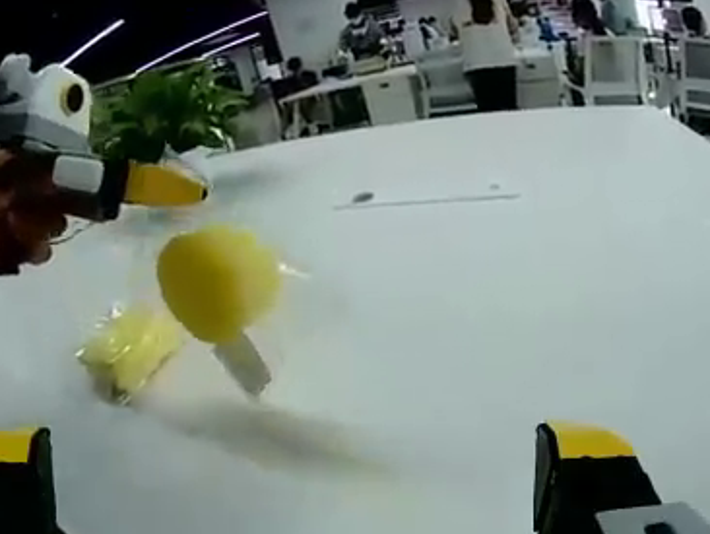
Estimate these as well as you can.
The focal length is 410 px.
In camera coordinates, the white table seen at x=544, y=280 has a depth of 14.4 in.
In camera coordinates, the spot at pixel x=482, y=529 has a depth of 7.3 in.
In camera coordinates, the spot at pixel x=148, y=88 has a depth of 27.6 in.
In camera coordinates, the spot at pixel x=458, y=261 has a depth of 17.0 in.
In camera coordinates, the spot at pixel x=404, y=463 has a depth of 9.4 in.
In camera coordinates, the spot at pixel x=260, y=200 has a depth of 30.6 in.
